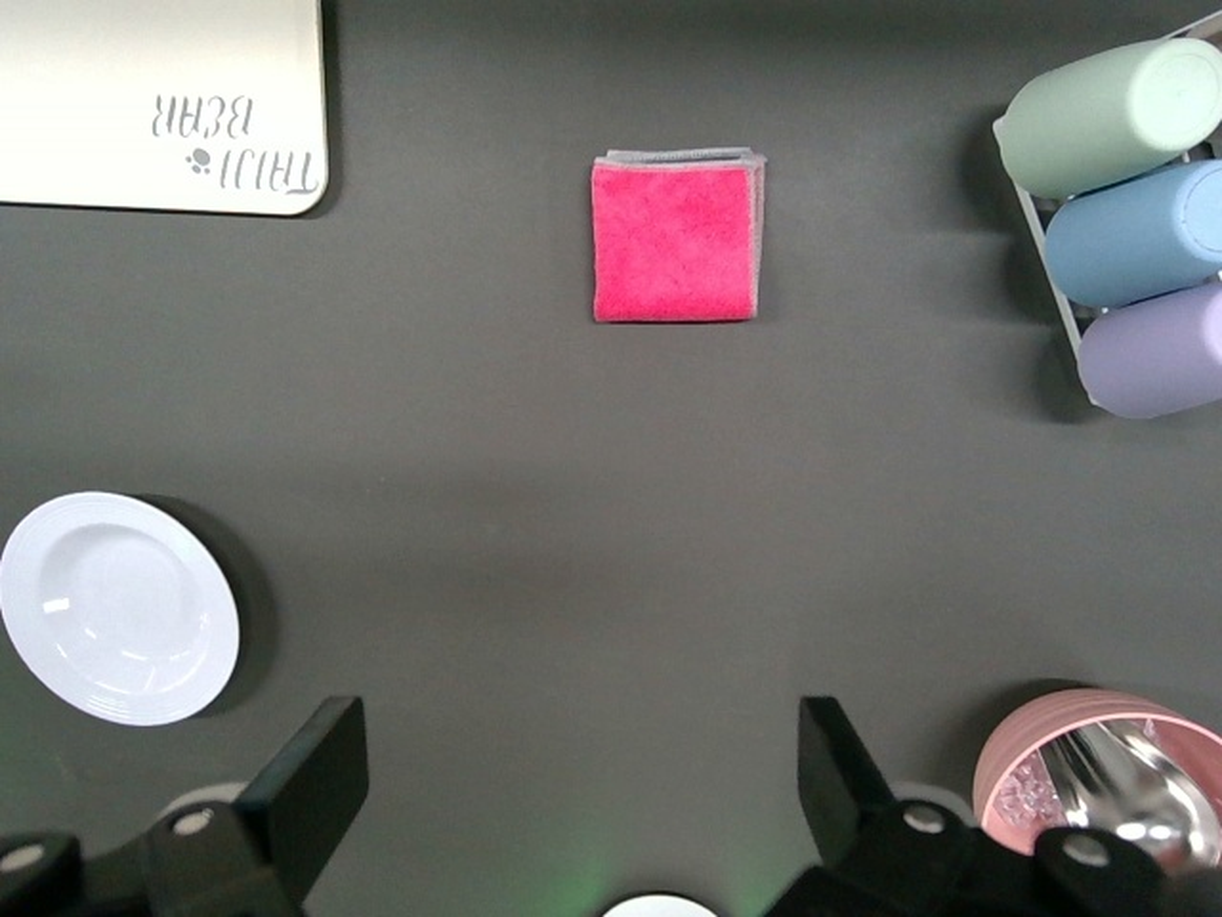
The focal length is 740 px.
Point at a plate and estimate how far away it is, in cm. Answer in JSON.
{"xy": [117, 602], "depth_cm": 66.3}
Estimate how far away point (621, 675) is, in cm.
63.8
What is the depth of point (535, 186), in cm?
55.1
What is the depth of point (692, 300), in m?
0.544
